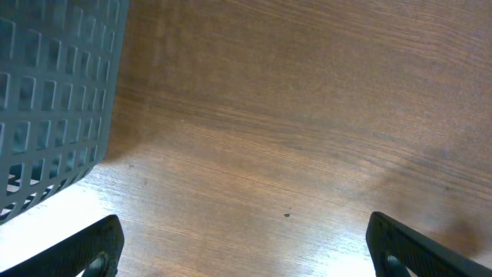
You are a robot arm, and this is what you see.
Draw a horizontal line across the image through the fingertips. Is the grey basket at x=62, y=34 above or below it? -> The grey basket at x=62, y=34 appears above the fingertips in the image.
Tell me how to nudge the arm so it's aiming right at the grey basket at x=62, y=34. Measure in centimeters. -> 16.7 cm to the left and 5.9 cm up.
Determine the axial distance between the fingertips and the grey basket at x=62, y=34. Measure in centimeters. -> It's 17.3 cm.
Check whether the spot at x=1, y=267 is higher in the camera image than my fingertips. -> No.
